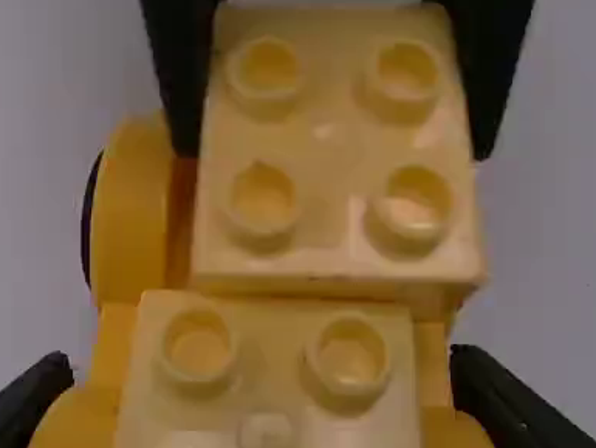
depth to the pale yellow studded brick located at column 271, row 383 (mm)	66
